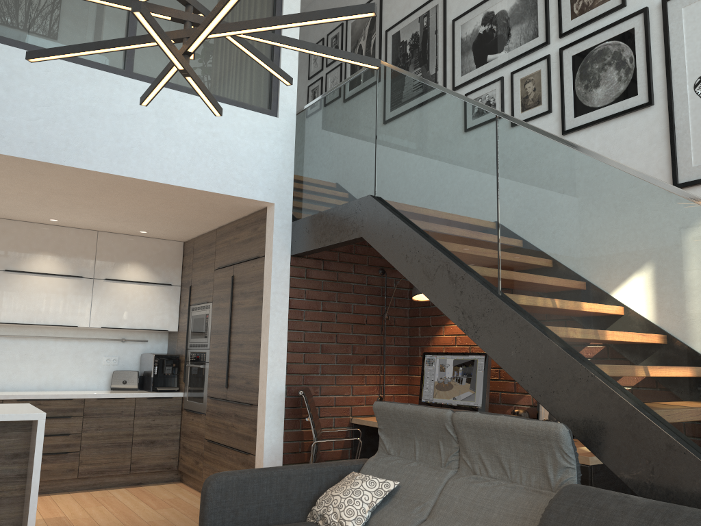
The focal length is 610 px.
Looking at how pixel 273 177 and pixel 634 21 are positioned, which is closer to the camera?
pixel 634 21

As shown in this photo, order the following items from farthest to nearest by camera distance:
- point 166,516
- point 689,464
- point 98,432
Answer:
point 98,432, point 166,516, point 689,464

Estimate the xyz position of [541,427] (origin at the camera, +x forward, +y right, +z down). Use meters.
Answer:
(2.47, 0.78, 0.67)

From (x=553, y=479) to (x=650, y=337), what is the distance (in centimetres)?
68

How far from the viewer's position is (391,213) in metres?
3.72

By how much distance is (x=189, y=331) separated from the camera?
19.7 ft

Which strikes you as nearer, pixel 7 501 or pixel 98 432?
pixel 7 501

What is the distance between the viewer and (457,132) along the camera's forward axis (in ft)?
11.1

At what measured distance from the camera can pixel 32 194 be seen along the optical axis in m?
4.63

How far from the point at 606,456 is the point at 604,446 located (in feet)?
0.13

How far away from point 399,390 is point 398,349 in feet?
1.13

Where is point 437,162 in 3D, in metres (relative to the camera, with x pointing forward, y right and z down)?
(3.49, 0.50, -0.58)

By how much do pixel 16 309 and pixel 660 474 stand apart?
5295mm

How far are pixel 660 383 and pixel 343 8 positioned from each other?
5.83 feet

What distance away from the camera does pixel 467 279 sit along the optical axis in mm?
3130

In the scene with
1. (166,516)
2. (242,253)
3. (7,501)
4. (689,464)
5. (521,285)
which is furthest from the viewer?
(242,253)

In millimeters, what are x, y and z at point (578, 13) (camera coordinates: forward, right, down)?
(4181, 1568, -1719)

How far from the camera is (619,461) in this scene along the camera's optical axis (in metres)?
2.34

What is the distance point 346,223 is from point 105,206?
215cm

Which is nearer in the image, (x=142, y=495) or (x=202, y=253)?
(x=142, y=495)

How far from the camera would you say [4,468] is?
3.71 metres

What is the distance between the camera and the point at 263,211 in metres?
4.88

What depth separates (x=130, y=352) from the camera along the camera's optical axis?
6.30 m
